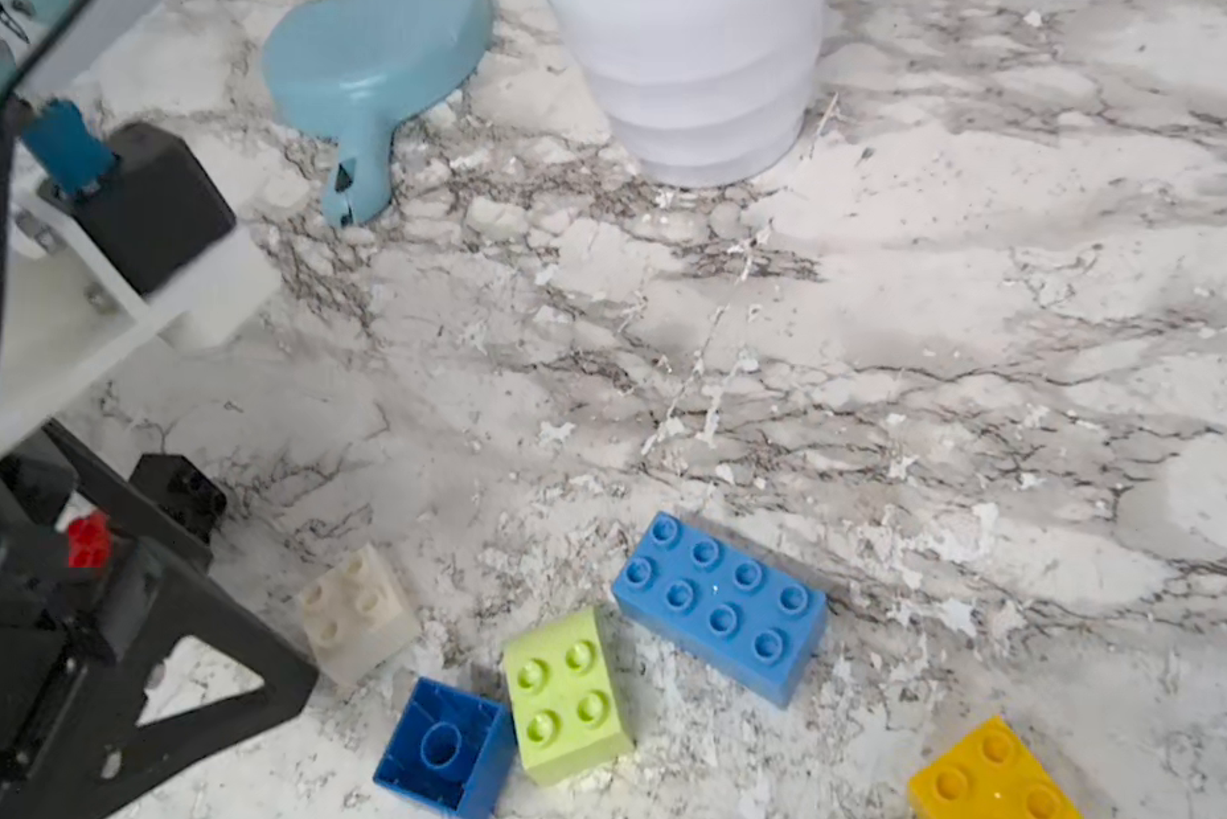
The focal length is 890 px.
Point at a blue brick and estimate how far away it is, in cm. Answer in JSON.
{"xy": [733, 610], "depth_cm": 28.0}
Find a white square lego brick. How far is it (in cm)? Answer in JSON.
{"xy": [353, 610], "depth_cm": 31.4}
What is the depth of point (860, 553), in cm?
30.4
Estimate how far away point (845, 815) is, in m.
0.259
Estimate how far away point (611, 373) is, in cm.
37.0
